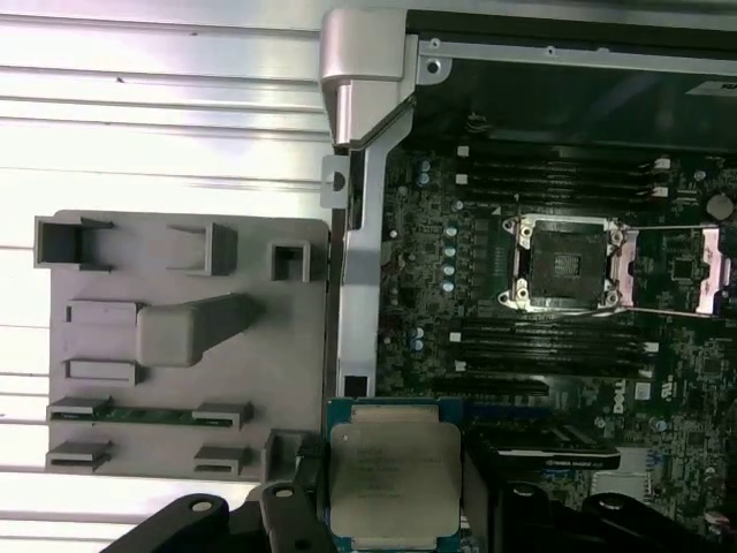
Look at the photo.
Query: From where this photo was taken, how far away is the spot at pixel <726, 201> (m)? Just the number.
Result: 0.346
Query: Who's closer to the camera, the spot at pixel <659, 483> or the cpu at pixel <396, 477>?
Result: cpu at pixel <396, 477>
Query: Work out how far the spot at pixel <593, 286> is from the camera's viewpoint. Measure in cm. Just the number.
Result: 35.0
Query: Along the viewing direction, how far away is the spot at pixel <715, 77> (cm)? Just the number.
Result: 21.0
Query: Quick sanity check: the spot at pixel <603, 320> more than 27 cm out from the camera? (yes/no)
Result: yes
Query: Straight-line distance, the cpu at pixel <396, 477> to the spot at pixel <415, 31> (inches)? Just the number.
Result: 7.0
